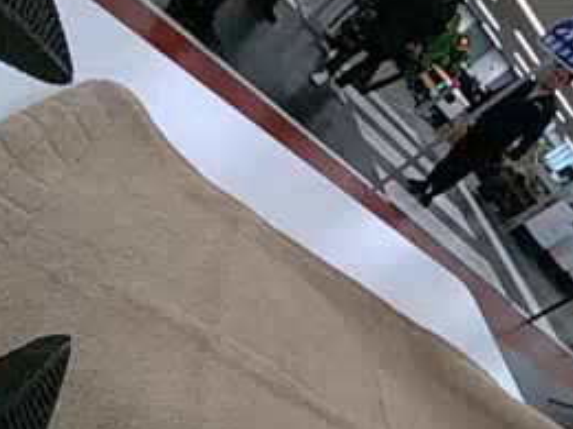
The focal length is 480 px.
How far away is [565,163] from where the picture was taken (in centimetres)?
689.3

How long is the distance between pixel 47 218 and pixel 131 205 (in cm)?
7.4

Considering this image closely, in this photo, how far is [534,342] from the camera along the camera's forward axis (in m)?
4.840

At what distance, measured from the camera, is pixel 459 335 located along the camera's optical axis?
73.9 centimetres

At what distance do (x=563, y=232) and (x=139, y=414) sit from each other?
776.4 centimetres

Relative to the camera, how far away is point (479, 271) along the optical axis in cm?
490.3

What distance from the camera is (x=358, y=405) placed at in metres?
0.417

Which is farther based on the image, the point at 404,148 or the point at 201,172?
the point at 404,148

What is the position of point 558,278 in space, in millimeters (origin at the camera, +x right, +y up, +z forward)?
(3916, -921, 7035)

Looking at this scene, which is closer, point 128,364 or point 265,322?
point 128,364

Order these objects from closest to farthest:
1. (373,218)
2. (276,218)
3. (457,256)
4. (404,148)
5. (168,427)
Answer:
(168,427) → (276,218) → (373,218) → (457,256) → (404,148)

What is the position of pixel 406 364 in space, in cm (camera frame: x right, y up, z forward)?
(12.8, -16.1, 51.9)

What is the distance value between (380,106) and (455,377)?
237.14 inches

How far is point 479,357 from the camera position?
741mm

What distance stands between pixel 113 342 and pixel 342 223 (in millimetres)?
430

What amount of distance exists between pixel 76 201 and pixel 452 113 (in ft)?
21.914

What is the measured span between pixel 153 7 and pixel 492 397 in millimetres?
2911

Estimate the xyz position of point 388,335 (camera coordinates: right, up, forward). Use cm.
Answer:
(11.1, -13.2, 52.7)

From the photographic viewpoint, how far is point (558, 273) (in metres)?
7.019

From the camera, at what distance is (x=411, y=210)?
14.432ft

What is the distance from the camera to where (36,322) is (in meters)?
0.245

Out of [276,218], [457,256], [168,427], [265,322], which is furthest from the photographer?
[457,256]

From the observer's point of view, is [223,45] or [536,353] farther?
[536,353]
